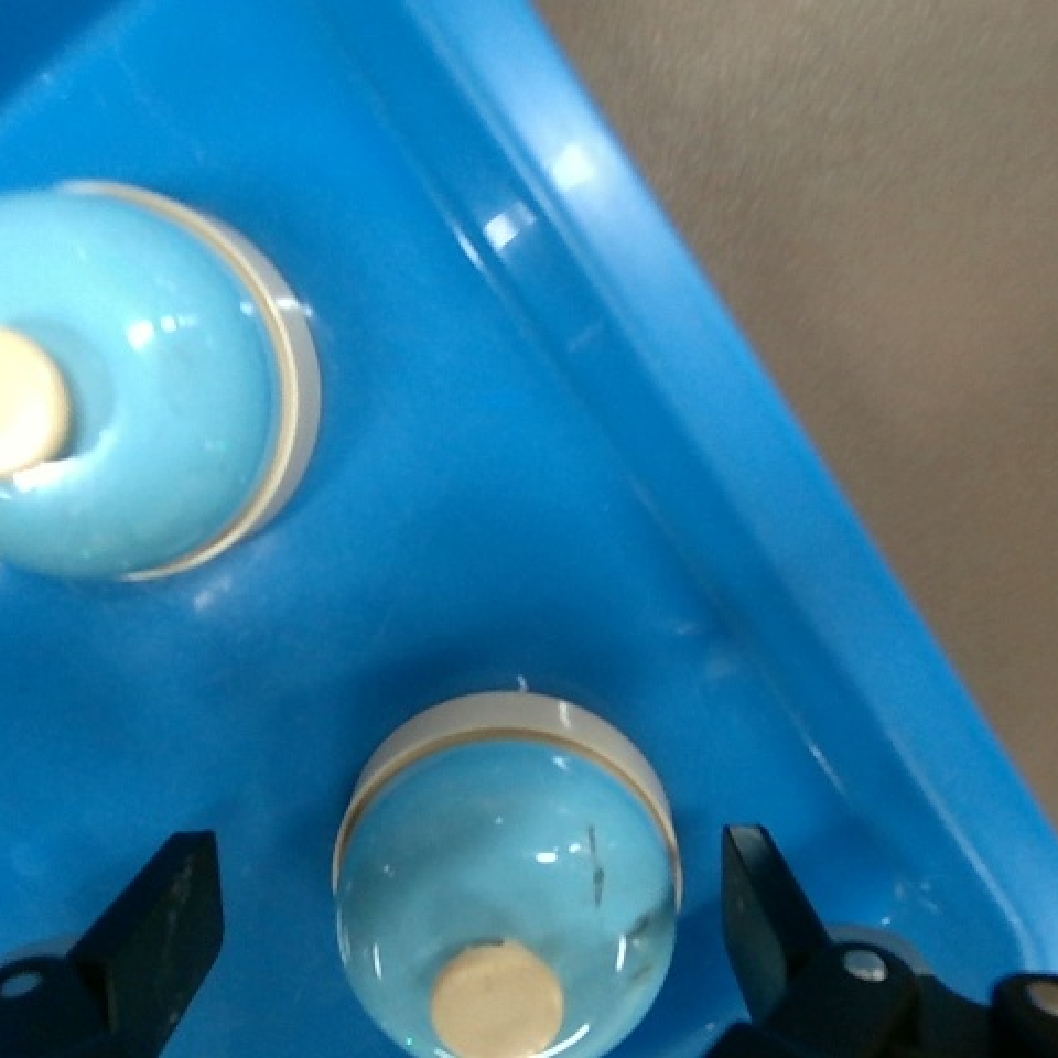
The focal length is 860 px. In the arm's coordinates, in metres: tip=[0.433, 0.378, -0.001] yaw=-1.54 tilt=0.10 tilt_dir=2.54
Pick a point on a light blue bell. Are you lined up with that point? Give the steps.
Light blue bell: pixel (508, 871)
Where the gripper would land: (471, 842)
Offset right in the image ≈ 0.009 m
Offset up in the image ≈ 0.014 m, ignoring height (the point only appears below the landing spot because of the viewpoint)
Image right, in the arm's axes = (cos(yaw), sin(yaw)) = (cos(-1.54), sin(-1.54)) = (0.031, -1.000)
Image up, in the arm's axes = (-sin(yaw), cos(yaw)) = (1.000, 0.031)
Move = offset right × image right + offset up × image up = 0.009 × (0.031, -1.000) + 0.014 × (1.000, 0.031) = (0.014, -0.009) m
Goal = tip + move = (0.433, 0.378) + (0.014, -0.009) = (0.447, 0.369) m
Distance to move = √(0.014² + (-0.009)²) = 0.017 m
Lined up (within 0.02 m)? 0.017 < 0.02, so yes
